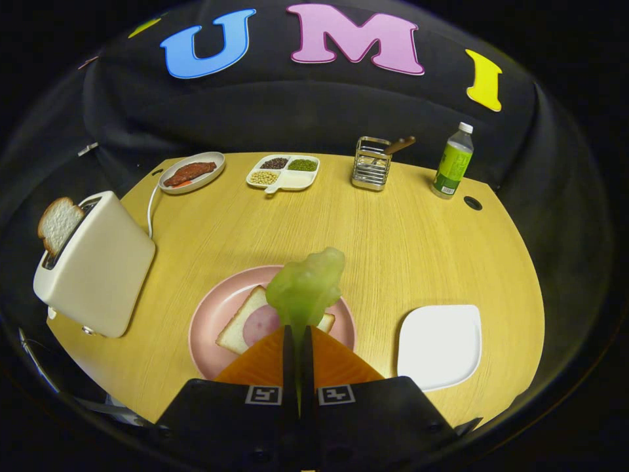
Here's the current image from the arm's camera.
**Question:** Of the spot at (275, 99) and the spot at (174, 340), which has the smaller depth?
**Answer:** spot at (174, 340)

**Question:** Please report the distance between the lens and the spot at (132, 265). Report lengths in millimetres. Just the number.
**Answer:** 253

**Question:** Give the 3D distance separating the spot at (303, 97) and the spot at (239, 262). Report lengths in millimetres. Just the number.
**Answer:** 535

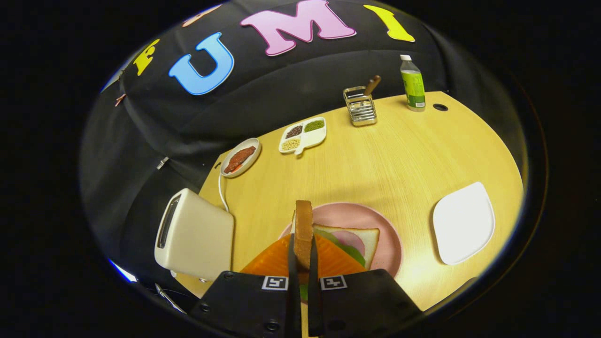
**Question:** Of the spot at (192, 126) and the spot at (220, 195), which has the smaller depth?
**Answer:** spot at (220, 195)

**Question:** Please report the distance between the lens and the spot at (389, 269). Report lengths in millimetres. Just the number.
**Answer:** 145

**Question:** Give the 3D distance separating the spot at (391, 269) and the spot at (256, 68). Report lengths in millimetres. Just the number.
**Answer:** 748

